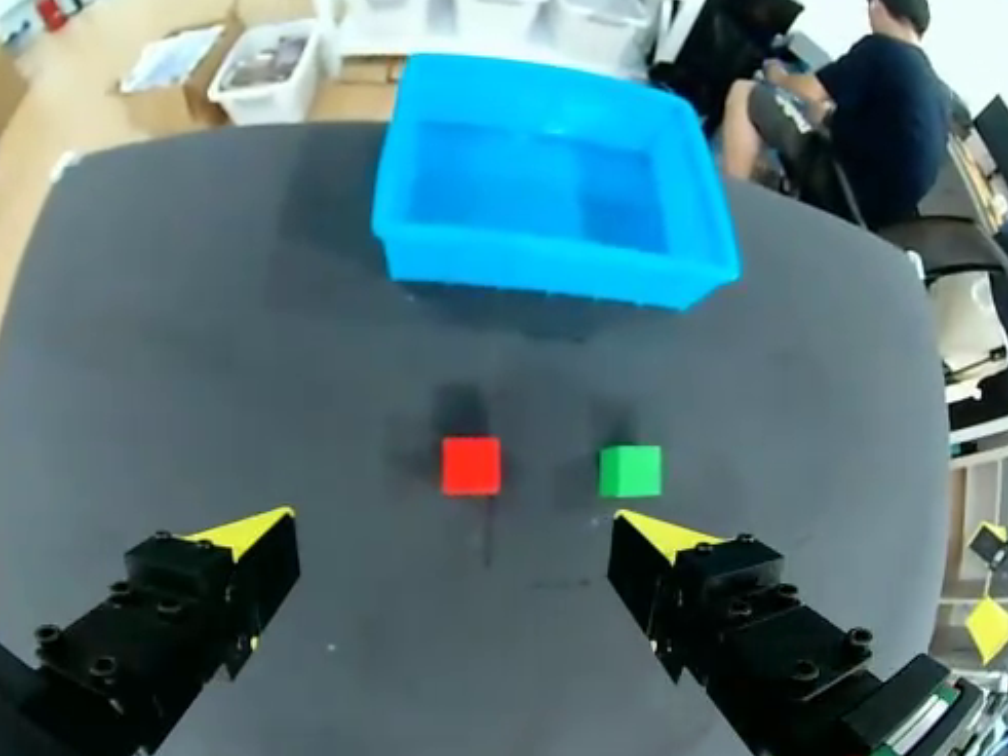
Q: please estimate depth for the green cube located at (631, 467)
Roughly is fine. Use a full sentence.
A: The green cube located at (631, 467) has a depth from the camera of 24 cm.
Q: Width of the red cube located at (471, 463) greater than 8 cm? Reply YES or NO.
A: NO
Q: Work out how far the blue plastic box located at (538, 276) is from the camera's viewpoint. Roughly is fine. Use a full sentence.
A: Measured from the camera, the blue plastic box located at (538, 276) is 27 cm away.
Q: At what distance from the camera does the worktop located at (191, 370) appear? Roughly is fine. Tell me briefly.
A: The worktop located at (191, 370) sits 26 cm from the camera.
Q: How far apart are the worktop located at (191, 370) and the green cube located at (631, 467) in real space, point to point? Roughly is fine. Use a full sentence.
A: The estimated distance from the green cube located at (631, 467) to the worktop located at (191, 370) is 29 cm.
